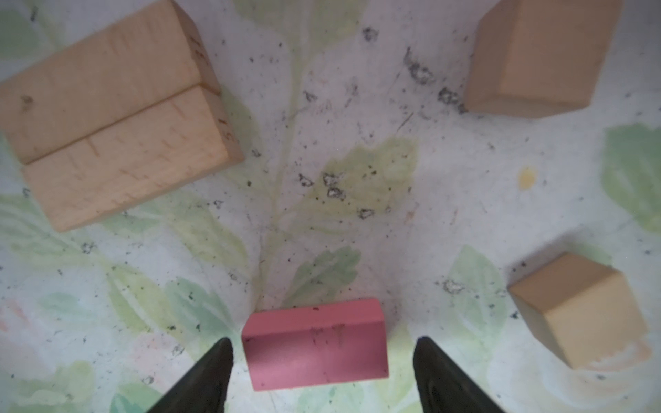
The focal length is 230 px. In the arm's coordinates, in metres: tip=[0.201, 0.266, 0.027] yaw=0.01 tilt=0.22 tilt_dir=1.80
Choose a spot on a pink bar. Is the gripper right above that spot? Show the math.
Pink bar: at (314, 346)
Where the gripper would land: (321, 349)
Offset right in the image ≈ -0.003 m
Offset up in the image ≈ 0.001 m
Image right, in the arm's axes = (cos(yaw), sin(yaw)) = (cos(0.01), sin(0.01)) = (1.000, 0.010)
Image up, in the arm's axes = (-sin(yaw), cos(yaw)) = (-0.010, 1.000)
Move = offset right × image right + offset up × image up = -0.003 × (1.000, 0.010) + 0.001 × (-0.010, 1.000) = (-0.003, 0.001) m
Goal = tip + move = (0.201, 0.266) + (-0.003, 0.001) = (0.198, 0.267) m
Distance to move = √((-0.003)² + 0.001²) = 0.003 m
Lined up (within 0.02 m)? 0.003 < 0.02, so yes
